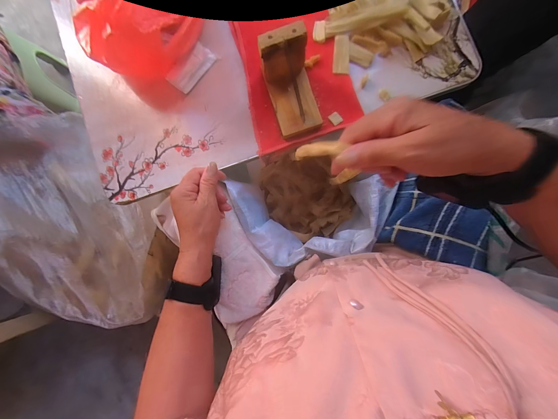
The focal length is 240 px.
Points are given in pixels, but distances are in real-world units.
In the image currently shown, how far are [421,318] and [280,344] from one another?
0.371 feet

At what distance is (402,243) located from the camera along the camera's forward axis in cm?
40.1

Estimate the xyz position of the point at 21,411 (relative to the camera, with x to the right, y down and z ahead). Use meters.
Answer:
(-0.900, 0.708, 0.844)

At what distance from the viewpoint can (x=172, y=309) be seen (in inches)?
11.19

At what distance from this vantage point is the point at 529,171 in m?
0.18

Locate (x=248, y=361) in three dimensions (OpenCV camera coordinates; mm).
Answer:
(-25, 127, 201)

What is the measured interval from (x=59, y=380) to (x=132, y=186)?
94.1cm

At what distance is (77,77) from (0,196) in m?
0.33

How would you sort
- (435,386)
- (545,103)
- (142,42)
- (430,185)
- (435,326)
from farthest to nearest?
(545,103) > (142,42) > (430,185) > (435,326) > (435,386)

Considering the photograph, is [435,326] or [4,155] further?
[4,155]

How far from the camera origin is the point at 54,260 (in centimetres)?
49.9

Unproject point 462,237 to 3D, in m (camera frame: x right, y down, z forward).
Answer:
(0.275, 0.042, 0.362)

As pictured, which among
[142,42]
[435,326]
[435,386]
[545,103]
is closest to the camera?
[435,386]

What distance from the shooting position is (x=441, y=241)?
1.197 ft

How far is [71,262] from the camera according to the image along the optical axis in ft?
1.70

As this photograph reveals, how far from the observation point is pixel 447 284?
21.2 centimetres

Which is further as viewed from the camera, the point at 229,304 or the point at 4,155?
the point at 4,155

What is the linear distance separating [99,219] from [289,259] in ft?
1.42

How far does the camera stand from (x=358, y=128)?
207mm

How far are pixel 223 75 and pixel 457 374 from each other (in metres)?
0.43

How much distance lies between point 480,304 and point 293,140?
0.28 m

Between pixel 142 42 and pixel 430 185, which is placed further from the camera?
pixel 142 42

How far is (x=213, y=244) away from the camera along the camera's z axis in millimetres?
314
